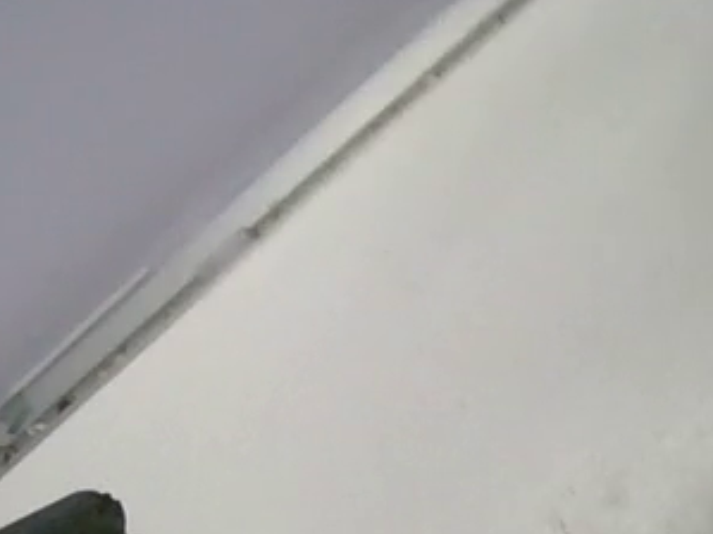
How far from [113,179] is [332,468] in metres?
0.19

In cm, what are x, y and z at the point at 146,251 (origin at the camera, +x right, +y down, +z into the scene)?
(-12.2, -0.7, 63.3)

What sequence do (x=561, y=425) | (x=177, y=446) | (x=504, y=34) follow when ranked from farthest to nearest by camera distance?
(x=177, y=446) > (x=504, y=34) > (x=561, y=425)

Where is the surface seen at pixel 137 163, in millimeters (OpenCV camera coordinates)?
(-113, -52, 569)

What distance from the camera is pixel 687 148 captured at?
493 millimetres

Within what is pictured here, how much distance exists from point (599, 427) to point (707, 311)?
7.6 cm

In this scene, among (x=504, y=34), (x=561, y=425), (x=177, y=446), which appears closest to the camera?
(x=561, y=425)

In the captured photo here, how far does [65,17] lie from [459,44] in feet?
0.67

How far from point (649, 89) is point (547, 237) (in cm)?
8.7

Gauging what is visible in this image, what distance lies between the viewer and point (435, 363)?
53.4 centimetres

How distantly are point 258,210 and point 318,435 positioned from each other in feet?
0.45

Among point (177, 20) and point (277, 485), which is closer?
point (177, 20)

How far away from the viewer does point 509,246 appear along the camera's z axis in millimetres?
527

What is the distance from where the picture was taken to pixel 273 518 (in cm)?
56.1

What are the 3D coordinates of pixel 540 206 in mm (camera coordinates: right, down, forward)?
(94, -30, 523)

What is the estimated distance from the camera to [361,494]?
1.769ft

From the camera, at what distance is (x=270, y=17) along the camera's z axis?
535 mm

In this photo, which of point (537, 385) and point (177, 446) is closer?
point (537, 385)

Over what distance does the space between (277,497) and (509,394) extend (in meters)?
0.14

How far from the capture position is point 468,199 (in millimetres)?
542

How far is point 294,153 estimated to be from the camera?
604mm

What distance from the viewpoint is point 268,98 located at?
0.58 metres
